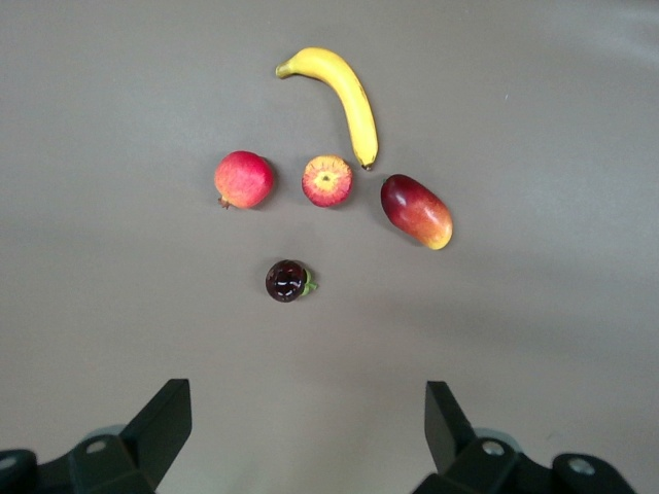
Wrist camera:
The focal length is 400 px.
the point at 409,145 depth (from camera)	578 millimetres
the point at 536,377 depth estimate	621 millimetres
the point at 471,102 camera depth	563 millimetres
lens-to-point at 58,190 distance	621 millimetres
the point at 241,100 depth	582 millimetres
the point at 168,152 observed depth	601 millimetres
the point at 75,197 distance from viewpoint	621 millimetres
